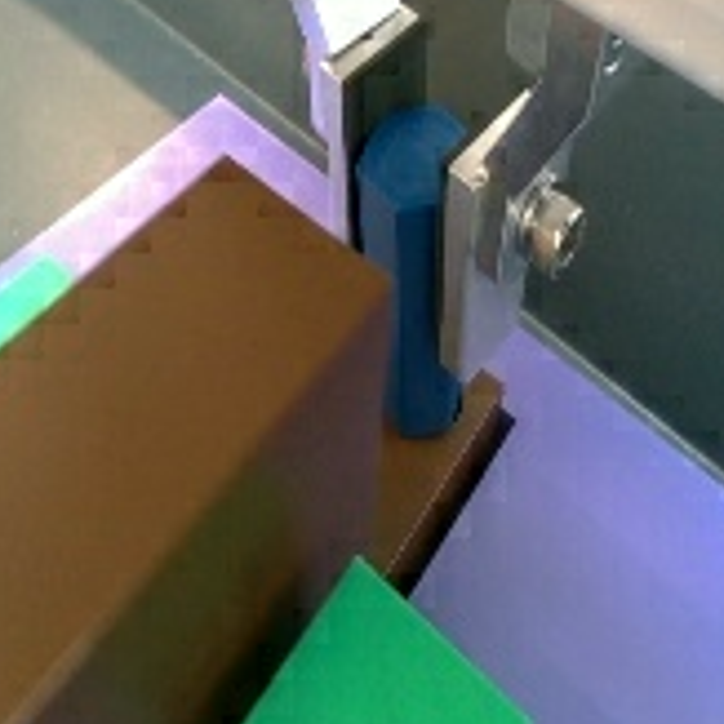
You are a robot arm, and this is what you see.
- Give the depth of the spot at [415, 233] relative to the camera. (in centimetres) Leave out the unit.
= 13.7
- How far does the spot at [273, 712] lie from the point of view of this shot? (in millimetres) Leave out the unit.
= 88
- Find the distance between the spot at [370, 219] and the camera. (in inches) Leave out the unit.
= 5.6
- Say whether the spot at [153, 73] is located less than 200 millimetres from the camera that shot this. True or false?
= false
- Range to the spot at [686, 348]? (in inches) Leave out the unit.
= 9.6
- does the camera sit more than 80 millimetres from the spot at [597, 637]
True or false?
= true
